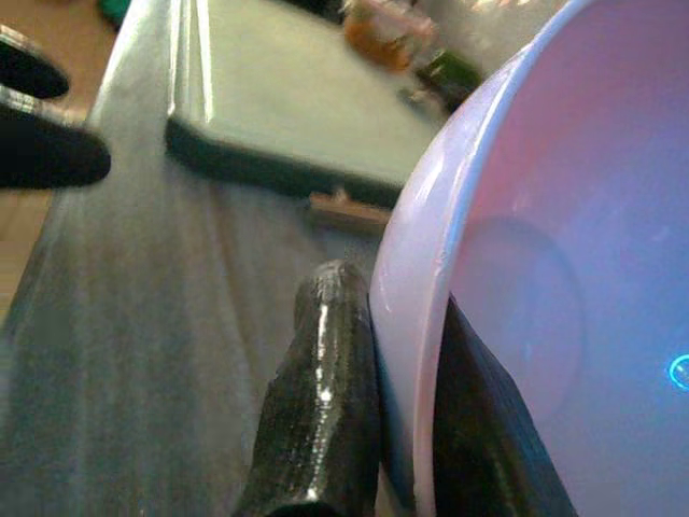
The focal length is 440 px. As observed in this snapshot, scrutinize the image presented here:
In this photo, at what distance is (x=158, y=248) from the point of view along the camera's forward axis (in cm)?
17.1

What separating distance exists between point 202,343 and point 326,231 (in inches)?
3.79

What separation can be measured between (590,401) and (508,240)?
62 mm

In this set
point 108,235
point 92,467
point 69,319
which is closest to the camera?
point 92,467

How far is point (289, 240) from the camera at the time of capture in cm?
20.7

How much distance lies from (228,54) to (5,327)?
25.4cm

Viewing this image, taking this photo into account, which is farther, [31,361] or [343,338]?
[31,361]

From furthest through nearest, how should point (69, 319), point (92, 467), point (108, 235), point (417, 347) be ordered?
point (108, 235)
point (69, 319)
point (92, 467)
point (417, 347)

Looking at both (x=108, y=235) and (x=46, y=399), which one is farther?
(x=108, y=235)

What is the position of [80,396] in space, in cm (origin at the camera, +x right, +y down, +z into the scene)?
(-7.4, 4.1, 12.1)

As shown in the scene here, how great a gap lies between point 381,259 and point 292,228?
0.137 m

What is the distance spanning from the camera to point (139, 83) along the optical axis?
0.256 m

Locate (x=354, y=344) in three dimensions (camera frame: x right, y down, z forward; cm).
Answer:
(0.2, 1.4, 6.6)

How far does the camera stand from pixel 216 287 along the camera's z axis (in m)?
0.169

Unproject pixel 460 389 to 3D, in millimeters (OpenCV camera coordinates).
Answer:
(16, 19, 60)

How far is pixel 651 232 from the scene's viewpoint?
13.4cm

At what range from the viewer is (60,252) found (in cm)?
15.2

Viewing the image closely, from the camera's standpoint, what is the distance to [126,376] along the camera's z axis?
0.427ft

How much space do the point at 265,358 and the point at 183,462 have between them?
43mm

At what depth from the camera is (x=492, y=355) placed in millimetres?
64

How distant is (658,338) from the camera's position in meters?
0.141

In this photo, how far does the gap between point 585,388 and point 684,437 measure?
0.128 feet
